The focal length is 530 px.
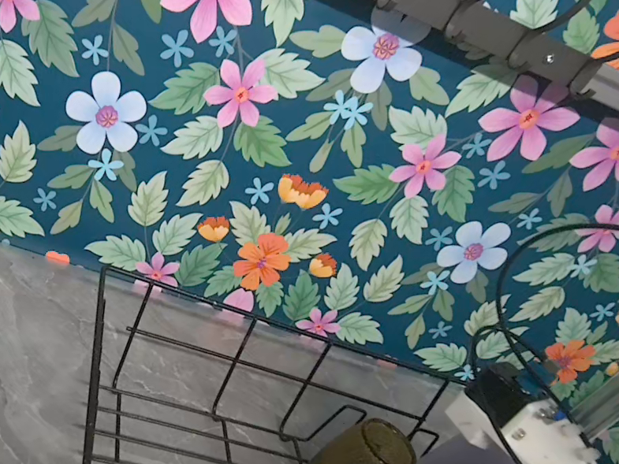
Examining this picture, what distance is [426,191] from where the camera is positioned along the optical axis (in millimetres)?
729

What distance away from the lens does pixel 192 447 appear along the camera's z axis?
500 mm

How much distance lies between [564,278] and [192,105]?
55.7 cm

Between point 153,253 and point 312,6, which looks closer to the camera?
point 312,6

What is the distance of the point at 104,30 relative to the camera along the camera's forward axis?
20.31 inches

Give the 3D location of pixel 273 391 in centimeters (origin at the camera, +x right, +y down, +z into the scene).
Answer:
(-4.6, 17.5, 63.3)

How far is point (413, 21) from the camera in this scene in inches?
24.27

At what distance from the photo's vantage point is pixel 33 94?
520 millimetres

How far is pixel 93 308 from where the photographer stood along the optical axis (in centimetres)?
56.7

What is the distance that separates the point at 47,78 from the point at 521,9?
1.578 ft

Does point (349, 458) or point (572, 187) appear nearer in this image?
point (349, 458)

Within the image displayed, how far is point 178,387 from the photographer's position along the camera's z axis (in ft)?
1.80

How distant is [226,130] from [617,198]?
48.7 cm

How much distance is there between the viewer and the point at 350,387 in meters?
0.73

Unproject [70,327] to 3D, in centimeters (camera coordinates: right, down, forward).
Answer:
(-25.5, 9.7, 52.4)

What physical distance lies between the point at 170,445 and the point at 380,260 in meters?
0.38

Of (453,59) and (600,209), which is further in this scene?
(600,209)
